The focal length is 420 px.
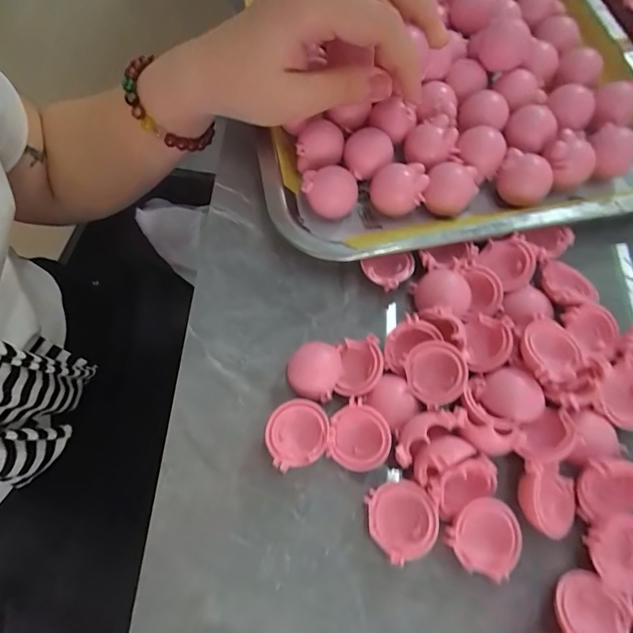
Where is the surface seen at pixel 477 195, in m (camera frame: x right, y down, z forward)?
(0.097, -0.073, 0.254)

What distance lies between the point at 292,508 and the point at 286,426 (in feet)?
0.121

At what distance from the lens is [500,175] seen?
24.4cm

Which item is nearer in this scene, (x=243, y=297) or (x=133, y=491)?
(x=243, y=297)

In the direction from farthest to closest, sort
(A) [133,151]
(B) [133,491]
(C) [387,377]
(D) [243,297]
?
(B) [133,491], (A) [133,151], (D) [243,297], (C) [387,377]

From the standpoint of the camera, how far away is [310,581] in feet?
0.607

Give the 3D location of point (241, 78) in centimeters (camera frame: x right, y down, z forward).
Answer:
(-4.3, -13.5, 23.9)

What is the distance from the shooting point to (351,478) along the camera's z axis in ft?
0.661

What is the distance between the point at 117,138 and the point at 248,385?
19.3 cm

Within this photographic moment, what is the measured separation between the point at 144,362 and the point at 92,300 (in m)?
0.077

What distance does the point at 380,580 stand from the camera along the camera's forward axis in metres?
0.186

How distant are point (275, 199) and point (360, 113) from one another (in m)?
0.074

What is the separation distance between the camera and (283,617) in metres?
0.179

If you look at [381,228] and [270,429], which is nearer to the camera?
[270,429]

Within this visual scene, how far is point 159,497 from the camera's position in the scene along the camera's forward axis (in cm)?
19.9

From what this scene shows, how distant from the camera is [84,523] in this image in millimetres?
355

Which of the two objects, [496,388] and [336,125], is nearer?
[496,388]

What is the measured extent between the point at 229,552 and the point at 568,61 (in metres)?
0.357

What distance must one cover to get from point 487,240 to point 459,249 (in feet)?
0.051

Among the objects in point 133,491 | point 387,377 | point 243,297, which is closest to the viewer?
point 387,377

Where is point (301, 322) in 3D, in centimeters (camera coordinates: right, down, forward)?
(-0.8, 0.3, 23.4)

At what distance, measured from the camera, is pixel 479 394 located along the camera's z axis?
0.670 feet

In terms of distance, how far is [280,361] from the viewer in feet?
0.729
